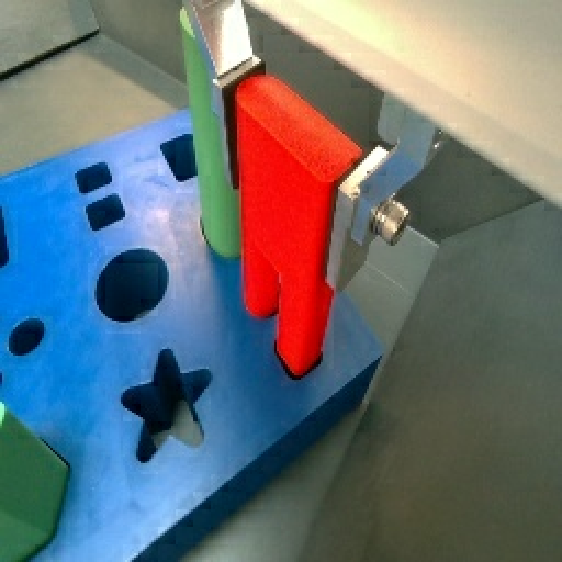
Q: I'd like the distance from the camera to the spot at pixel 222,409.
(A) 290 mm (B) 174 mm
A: B
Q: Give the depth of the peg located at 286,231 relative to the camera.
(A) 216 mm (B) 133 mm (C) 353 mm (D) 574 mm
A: B
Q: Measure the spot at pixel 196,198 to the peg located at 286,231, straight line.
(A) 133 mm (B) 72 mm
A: A
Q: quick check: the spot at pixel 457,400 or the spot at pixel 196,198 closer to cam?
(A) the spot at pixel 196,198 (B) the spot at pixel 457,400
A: B
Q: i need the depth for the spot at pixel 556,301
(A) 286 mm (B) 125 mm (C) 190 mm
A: C
